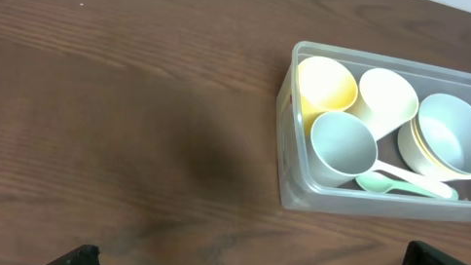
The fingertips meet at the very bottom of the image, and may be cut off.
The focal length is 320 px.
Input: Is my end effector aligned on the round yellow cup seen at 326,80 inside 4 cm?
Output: No.
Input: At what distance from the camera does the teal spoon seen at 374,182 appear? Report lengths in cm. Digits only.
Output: 41.2
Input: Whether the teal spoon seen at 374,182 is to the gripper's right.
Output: Yes.
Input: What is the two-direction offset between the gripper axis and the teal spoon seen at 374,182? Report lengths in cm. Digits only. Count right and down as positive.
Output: (16.7, 15.0)
